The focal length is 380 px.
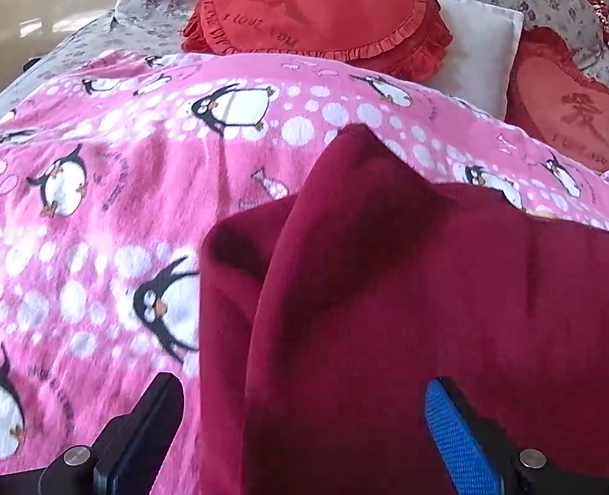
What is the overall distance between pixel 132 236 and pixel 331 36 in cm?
45.0

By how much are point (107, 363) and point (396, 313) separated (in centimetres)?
13.2

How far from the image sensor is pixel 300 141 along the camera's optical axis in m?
0.22

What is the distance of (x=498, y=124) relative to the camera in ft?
1.07

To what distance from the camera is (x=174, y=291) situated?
0.567 feet

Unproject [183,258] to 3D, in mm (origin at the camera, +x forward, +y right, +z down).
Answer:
(176, -58, 4)

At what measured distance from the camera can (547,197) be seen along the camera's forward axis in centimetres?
25.6

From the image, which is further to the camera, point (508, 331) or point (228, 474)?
point (508, 331)

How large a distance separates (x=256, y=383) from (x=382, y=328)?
53 mm

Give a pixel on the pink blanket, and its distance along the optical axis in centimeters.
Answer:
(18, 228), 17.5 centimeters

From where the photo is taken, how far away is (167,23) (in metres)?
0.63

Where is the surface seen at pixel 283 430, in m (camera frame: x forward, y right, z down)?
(0.113, -0.007, 0.059)

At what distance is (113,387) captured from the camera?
5.91 inches

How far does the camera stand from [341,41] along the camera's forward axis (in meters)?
0.49

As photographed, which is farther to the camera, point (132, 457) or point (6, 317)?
point (6, 317)

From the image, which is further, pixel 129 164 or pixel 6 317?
pixel 129 164

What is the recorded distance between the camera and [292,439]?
0.369 ft

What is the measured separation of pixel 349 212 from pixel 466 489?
107mm
